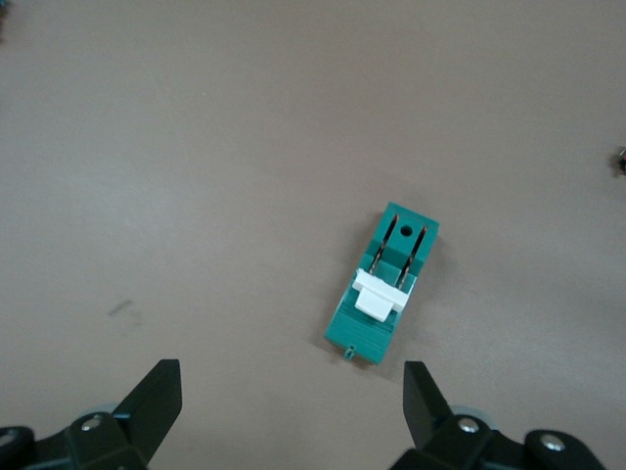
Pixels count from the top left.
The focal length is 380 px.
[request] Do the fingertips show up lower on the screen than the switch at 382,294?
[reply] Yes.
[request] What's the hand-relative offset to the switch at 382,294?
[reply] To bring the fingertips to the switch at 382,294, the gripper must move 5.6 cm to the right, 1.6 cm up and 9.6 cm forward.
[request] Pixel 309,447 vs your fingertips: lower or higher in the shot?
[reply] Pixel 309,447 is lower in the shot.
